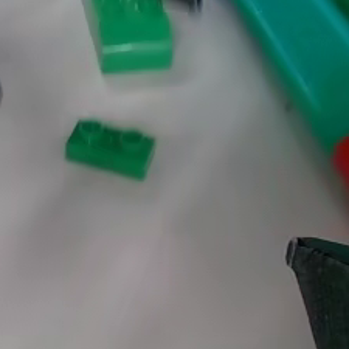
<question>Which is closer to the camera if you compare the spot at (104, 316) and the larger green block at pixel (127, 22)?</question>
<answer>The spot at (104, 316).</answer>
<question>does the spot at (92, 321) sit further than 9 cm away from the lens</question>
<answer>Yes.</answer>
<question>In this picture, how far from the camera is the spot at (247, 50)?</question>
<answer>Approximately 29.5 cm.</answer>
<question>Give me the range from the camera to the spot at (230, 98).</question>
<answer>Approximately 27.1 cm.</answer>
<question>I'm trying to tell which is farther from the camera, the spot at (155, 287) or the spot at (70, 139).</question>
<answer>The spot at (70, 139).</answer>
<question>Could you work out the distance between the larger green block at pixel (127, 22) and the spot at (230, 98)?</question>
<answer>Approximately 5.7 cm.</answer>
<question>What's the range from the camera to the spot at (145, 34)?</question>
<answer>Approximately 27.5 cm.</answer>
